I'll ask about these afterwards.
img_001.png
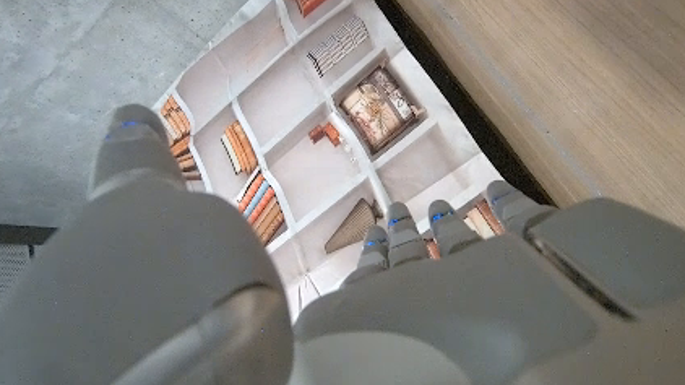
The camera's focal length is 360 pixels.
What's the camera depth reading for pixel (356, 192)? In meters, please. 0.715 metres
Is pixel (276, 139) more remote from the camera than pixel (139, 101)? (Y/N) N
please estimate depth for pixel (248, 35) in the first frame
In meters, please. 0.911 metres
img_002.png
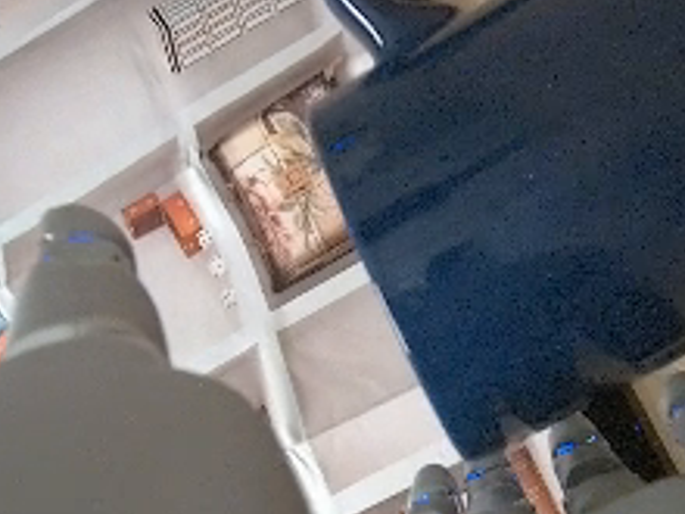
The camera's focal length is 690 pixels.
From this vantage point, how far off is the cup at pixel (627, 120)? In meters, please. 0.115 metres
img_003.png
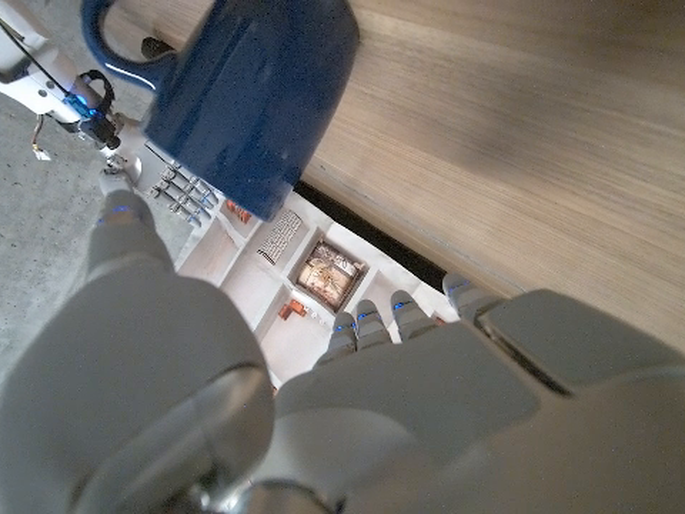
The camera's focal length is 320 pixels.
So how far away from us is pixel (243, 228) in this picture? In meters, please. 0.891 metres
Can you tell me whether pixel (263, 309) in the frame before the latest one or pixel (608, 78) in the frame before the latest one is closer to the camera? Pixel (608, 78) in the frame before the latest one
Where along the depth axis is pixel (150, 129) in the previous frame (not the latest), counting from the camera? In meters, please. 0.621 metres
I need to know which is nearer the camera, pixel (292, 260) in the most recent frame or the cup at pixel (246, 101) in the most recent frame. The cup at pixel (246, 101) in the most recent frame
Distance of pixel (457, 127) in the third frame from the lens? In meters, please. 0.195 metres
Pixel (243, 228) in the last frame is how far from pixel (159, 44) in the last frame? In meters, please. 0.481 metres
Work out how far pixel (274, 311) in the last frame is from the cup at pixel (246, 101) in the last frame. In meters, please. 0.680 metres
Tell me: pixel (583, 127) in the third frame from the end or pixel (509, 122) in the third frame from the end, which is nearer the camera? Pixel (583, 127) in the third frame from the end
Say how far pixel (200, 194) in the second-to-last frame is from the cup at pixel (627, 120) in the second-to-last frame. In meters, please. 0.496 metres
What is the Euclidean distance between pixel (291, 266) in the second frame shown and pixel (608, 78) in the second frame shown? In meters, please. 0.450 metres
